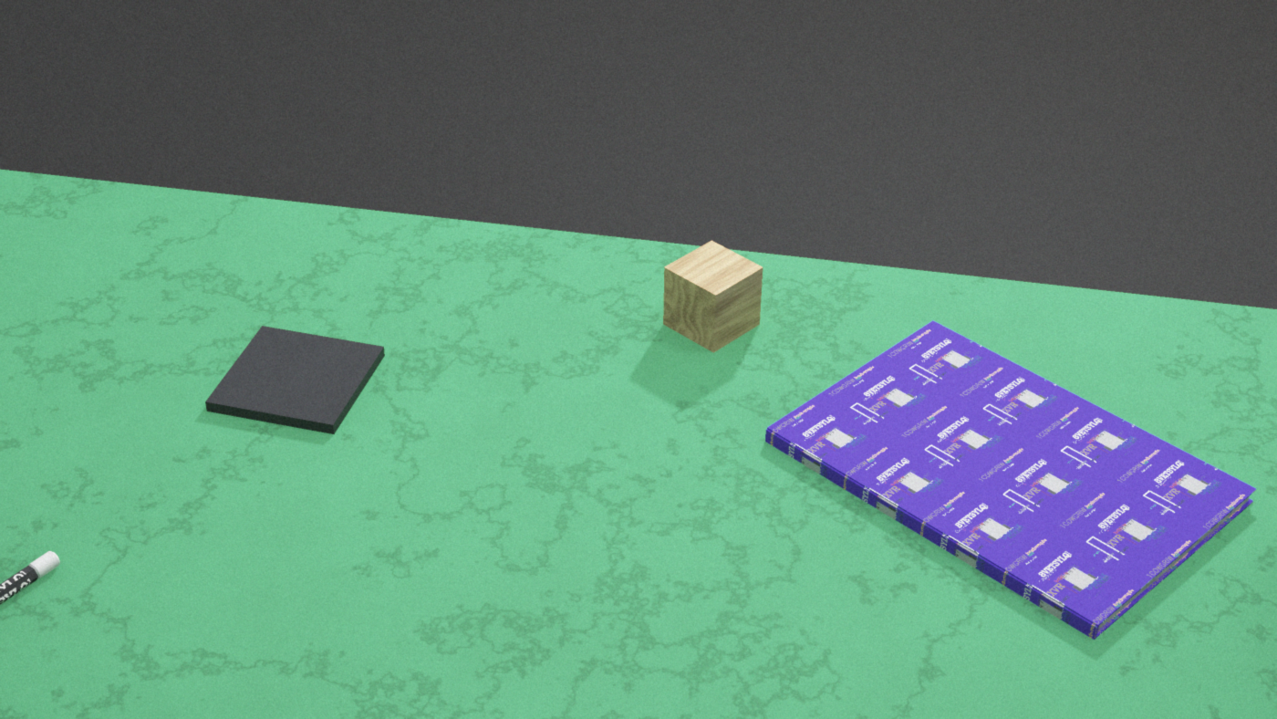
The estimated distance from pixel (1069, 592) to the book at pixel (1013, 474) is 3.6 inches.
The book at pixel (1013, 474) appears at a camera distance of 39.6 inches.
Along the camera's viewing axis, pixel (960, 356) is 42.9 inches out.
